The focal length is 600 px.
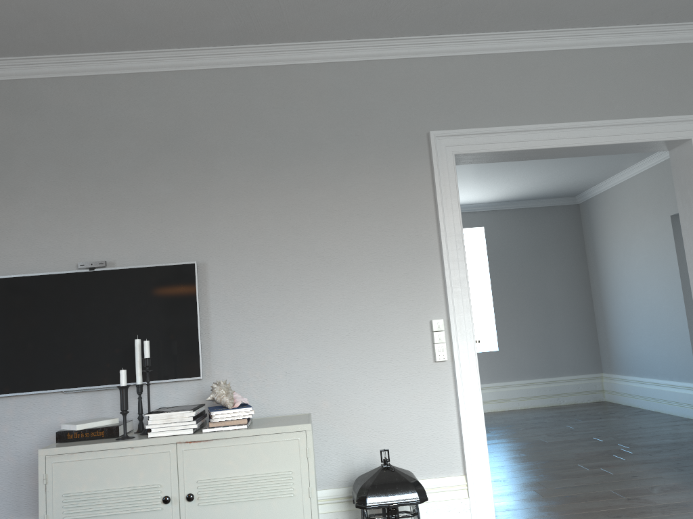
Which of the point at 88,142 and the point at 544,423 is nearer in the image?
the point at 88,142

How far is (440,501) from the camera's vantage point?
10.00ft

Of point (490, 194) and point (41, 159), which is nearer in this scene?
point (41, 159)

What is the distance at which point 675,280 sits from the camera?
6.23 meters

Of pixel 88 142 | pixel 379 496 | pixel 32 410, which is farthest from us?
pixel 88 142

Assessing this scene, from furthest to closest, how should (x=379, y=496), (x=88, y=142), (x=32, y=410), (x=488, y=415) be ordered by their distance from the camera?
(x=488, y=415), (x=88, y=142), (x=32, y=410), (x=379, y=496)

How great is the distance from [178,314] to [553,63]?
253 cm

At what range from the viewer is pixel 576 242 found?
26.8ft

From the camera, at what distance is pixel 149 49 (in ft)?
10.6

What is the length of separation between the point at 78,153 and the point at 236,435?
5.80ft

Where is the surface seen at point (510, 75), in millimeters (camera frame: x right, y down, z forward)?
(939, -1033, 3434)

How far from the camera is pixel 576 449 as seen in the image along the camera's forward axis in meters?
5.11

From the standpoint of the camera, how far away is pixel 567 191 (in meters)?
7.79

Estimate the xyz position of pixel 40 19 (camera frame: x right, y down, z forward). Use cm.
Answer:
(-147, -113, 287)

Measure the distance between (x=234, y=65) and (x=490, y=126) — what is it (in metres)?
1.47

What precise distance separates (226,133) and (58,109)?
91cm

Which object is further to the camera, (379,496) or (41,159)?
(41,159)

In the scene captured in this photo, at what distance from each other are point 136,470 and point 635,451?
405 cm

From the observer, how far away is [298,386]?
312cm

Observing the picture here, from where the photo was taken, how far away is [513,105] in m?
3.41

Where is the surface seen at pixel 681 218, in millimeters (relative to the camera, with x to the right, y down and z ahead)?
(1998, -221, 3584)

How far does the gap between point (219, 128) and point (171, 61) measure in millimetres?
452

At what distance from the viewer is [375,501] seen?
2.53m
